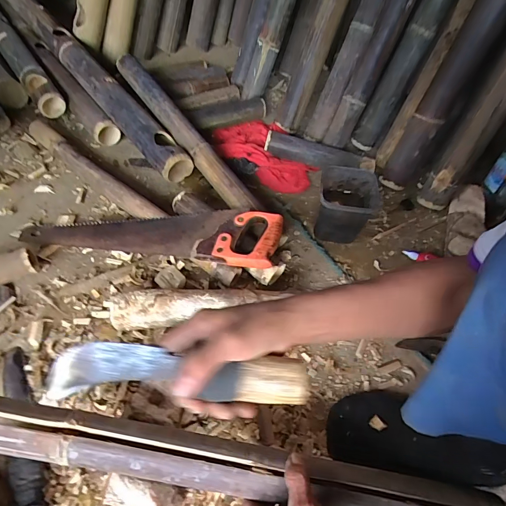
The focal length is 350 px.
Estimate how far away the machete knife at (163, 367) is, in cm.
32.7
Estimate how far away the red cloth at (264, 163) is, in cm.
87.0
